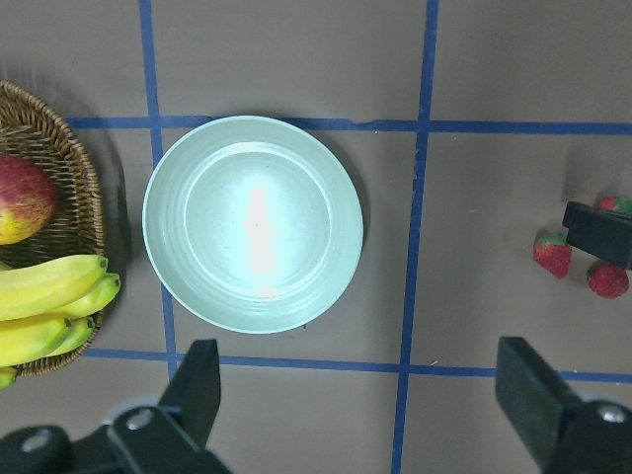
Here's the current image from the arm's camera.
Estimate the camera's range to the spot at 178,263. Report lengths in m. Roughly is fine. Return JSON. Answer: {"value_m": 0.43}
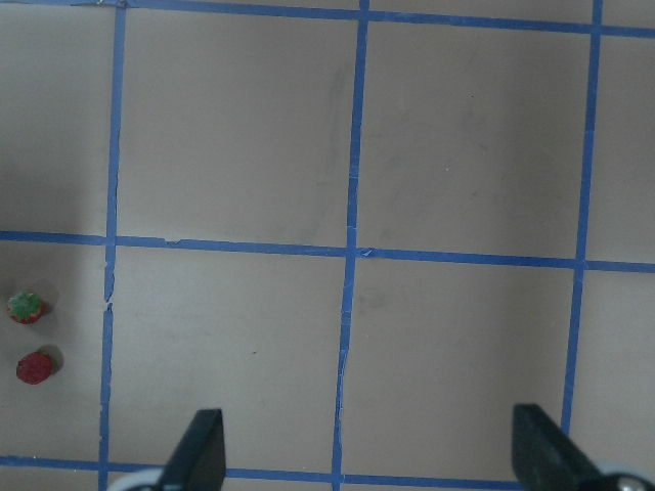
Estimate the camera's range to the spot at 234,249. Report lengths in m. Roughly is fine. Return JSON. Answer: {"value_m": 0.49}
